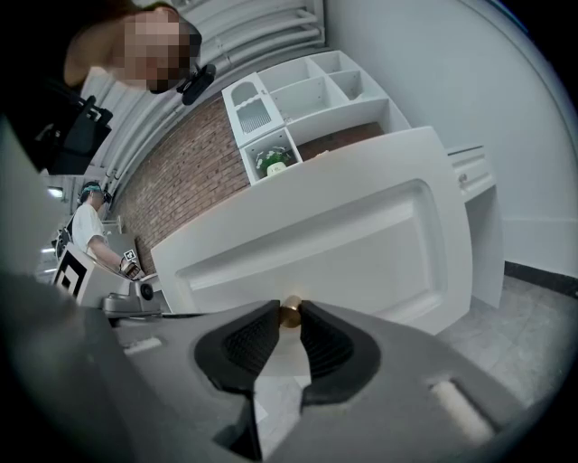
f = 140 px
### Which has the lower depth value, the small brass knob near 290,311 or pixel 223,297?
It looks like the small brass knob near 290,311 is nearer.

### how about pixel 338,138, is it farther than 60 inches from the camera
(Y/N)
N.

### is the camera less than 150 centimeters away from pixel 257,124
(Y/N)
Y.

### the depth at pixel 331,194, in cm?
10.8 centimeters from the camera.

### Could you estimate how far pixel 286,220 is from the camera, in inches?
4.6 inches, roughly.

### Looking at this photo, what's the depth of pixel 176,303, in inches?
Close to 5.5 inches.

